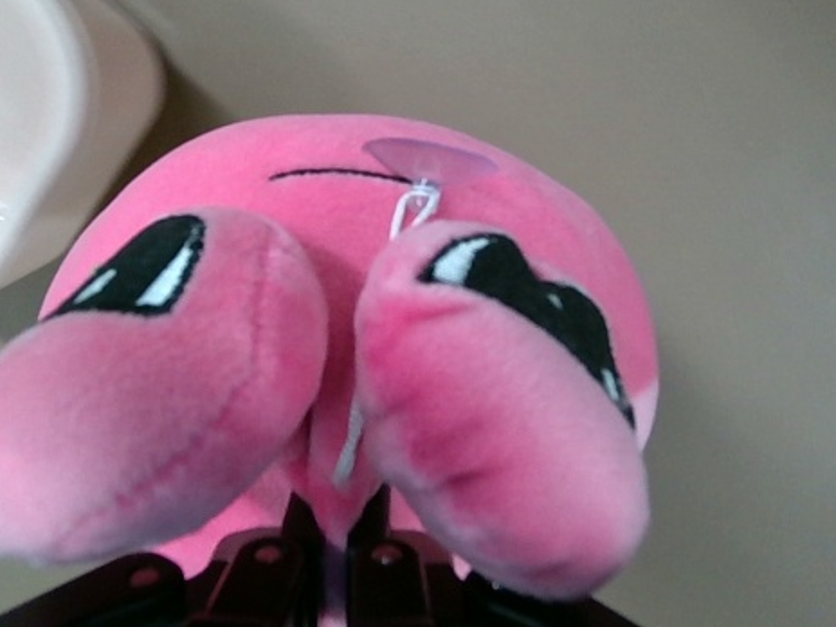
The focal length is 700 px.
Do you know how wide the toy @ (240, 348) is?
84mm
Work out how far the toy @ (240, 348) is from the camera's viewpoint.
96mm
